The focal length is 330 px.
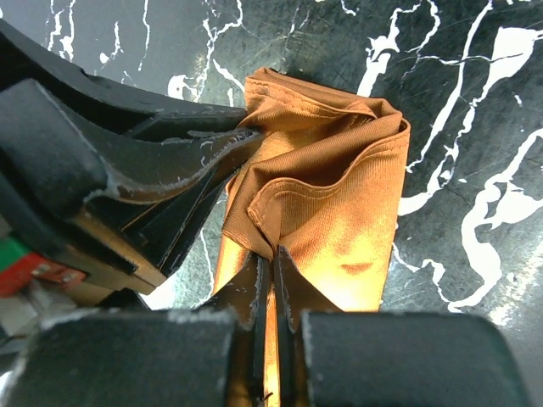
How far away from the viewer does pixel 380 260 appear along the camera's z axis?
6.18 inches

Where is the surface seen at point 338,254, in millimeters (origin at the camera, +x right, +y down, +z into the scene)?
(30, 22, 154)

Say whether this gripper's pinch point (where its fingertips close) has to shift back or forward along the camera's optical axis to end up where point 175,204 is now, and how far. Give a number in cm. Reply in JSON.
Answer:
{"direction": "back", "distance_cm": 2.8}

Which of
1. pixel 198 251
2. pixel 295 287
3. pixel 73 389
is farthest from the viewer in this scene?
pixel 198 251

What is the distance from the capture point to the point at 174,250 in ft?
0.44

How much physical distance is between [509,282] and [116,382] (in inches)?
6.74

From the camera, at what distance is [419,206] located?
6.10 inches

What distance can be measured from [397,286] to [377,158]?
0.238ft

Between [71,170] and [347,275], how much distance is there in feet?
0.44

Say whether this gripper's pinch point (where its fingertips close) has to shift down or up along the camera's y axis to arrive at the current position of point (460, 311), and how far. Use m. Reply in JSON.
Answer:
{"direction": "down", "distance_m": 0.033}

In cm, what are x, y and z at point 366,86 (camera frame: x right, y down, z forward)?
(4.1, -5.4, 14.9)

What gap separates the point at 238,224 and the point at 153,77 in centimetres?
12.2

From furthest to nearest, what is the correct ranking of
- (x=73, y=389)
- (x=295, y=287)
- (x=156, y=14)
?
(x=156, y=14) > (x=295, y=287) > (x=73, y=389)

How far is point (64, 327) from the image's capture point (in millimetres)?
32

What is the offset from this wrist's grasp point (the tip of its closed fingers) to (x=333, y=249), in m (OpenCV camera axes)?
(0.029, 0.000, 0.003)

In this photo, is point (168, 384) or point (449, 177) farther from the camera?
point (449, 177)

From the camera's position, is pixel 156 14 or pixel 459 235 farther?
pixel 156 14

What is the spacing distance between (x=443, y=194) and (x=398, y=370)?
0.14m

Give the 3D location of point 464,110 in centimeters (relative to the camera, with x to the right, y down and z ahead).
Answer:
(7.9, -4.0, 13.7)

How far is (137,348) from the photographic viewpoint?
0.101 ft

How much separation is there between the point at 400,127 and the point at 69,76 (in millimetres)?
119

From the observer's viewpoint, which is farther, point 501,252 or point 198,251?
point 198,251

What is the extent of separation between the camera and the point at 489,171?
0.14 m

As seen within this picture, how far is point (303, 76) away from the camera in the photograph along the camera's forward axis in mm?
158

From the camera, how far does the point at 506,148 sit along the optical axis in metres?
0.14

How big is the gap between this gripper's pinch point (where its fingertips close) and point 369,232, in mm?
45

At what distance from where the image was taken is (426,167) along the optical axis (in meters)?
0.15
